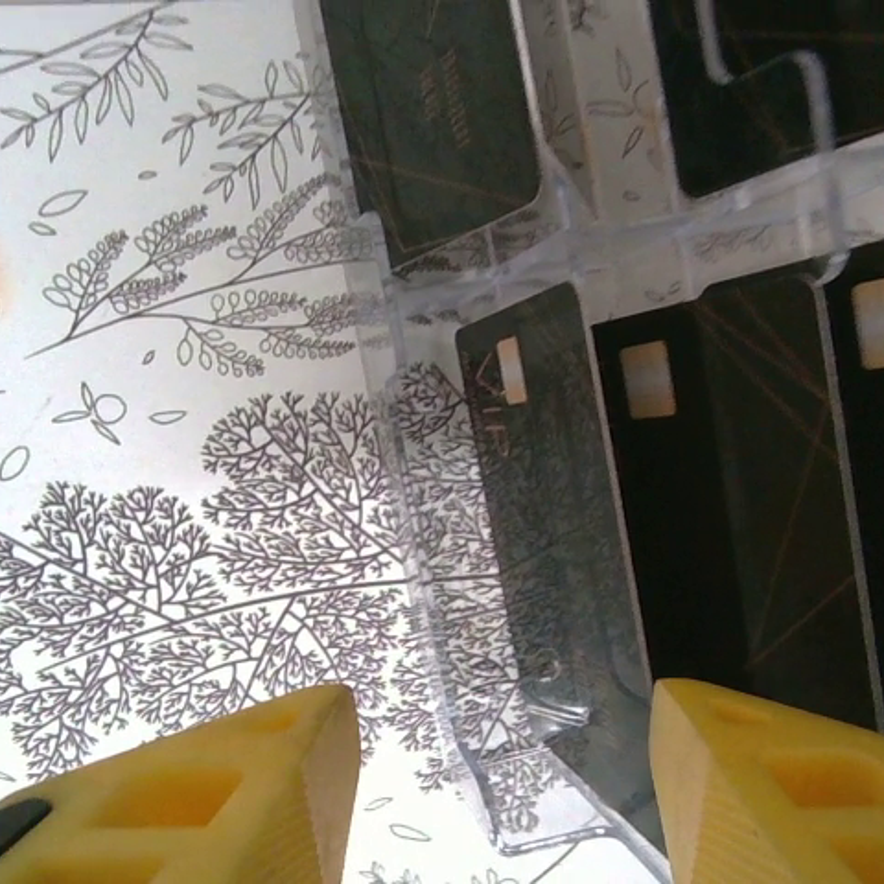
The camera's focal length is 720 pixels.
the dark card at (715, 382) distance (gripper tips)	5 cm.
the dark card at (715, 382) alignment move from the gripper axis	Right 3 cm, up 4 cm.
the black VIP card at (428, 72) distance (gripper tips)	10 cm.
